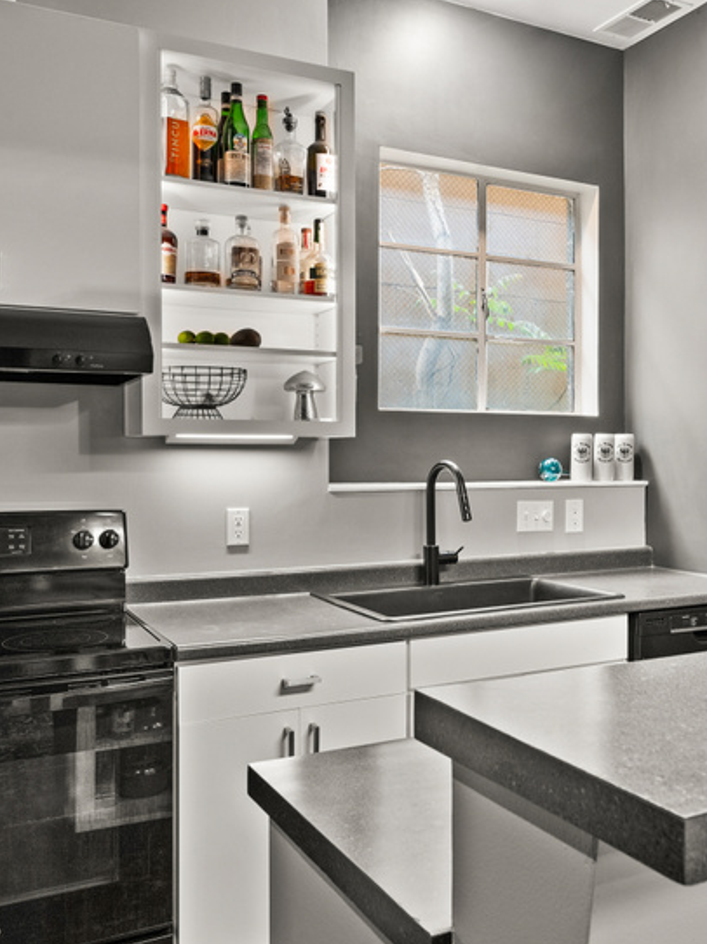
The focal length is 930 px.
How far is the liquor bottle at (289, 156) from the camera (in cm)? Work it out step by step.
Edge pixels: (290, 108), (288, 192)
True size ≈ 26.7 cm
Size in the image = √((290 − 288)² + (192 − 108)²) = 84 px
Distance = focal length × true size / size in the image = 930 × 26.7 / 84 = 295.6 cm
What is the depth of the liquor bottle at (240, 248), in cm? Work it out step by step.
Edge pixels: (241, 214), (244, 289)
True size ≈ 22.5 cm
Size in the image = √((244 − 241)² + (289 − 214)²) = 75 px
Distance = focal length × true size / size in the image = 930 × 22.5 / 75 = 279.0 cm
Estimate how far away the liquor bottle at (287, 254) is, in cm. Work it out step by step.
Edge pixels: (285, 204), (285, 293)
True size ≈ 27.4 cm
Size in the image = 293 − 204 = 89 px
Distance = focal length × true size / size in the image = 930 × 27.4 / 89 = 286.3 cm
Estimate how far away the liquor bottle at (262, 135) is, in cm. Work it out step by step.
Edge pixels: (262, 94), (264, 190)
True size ≈ 28.9 cm
Size in the image = √((264 − 262)² + (190 − 94)²) = 96 px
Distance = focal length × true size / size in the image = 930 × 28.9 / 96 = 280.0 cm
